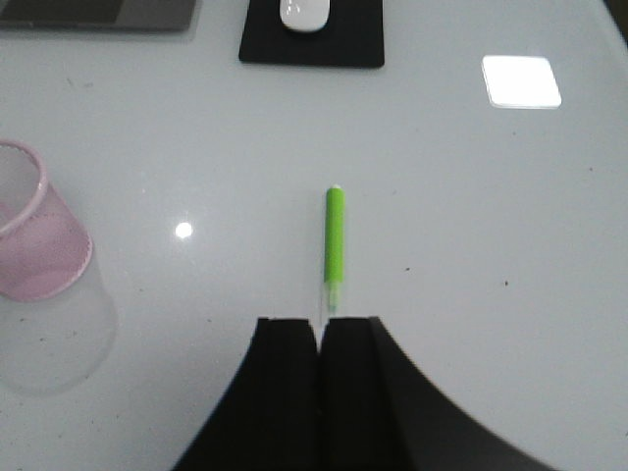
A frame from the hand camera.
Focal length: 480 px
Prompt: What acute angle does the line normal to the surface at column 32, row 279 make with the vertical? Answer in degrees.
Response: 90 degrees

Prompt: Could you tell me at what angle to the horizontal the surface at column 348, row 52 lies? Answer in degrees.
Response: 1 degree

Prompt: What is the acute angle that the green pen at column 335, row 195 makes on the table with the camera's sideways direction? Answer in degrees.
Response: 89 degrees

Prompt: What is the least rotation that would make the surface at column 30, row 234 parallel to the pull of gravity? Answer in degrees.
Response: 6 degrees

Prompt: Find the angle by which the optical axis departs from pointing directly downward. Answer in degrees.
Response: 30 degrees

